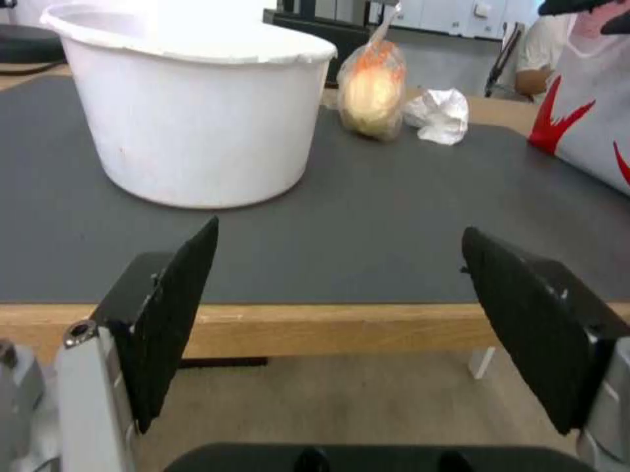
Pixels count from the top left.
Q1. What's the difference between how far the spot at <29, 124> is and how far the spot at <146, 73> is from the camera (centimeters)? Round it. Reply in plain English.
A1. It's 13 cm deeper.

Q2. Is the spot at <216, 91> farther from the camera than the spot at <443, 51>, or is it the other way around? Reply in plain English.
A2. The spot at <443, 51>, I'd say.

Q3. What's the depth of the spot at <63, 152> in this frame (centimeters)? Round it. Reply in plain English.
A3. I'd say 27 cm.

